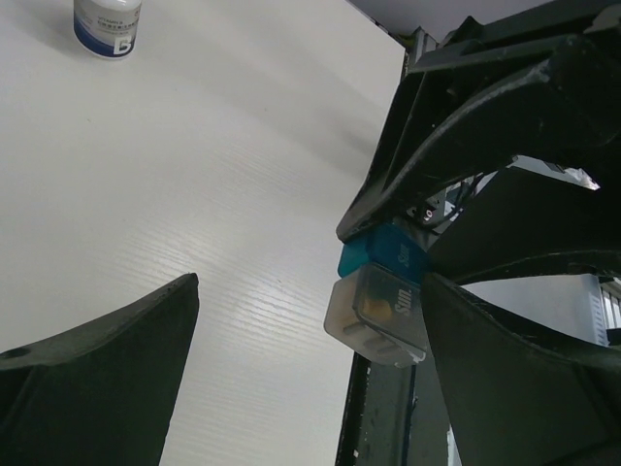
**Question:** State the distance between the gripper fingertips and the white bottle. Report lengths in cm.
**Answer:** Around 31.5cm.

